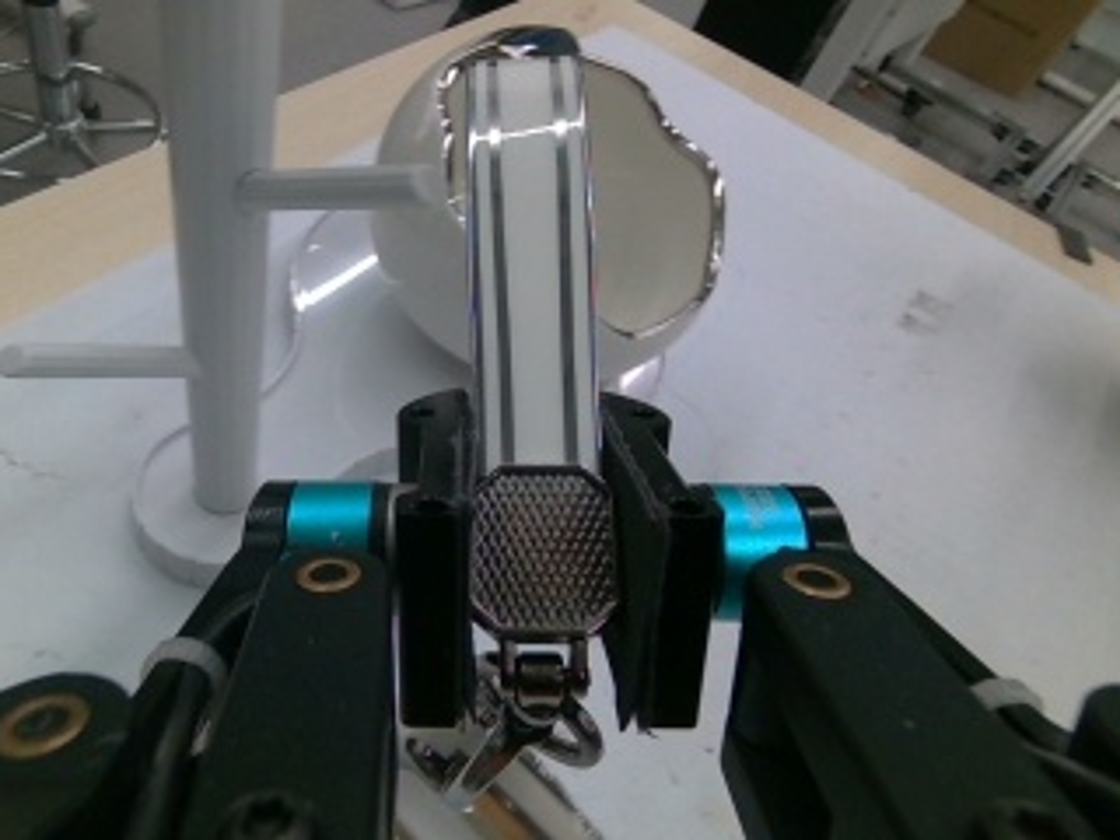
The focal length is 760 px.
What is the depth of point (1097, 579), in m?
0.334
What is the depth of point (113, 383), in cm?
27.5
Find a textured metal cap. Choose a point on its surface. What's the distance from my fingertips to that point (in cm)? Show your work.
Where the fingertips would meet: at (516, 470), depth ≈ 11.4 cm
Textured metal cap: at (540, 505), depth ≈ 8.9 cm
Forward = object depth − fingertip depth = 8.9 − 11.4 = -2.5 cm
Right of the fingertips ≈ 0.1 cm
Down from the fingertips ≈ 0.3 cm
Distance = √(forward² + right² + down²) = √((-2.5)² + 0.1² + 0.3²) = 2.5 cm
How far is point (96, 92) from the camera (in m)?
1.326
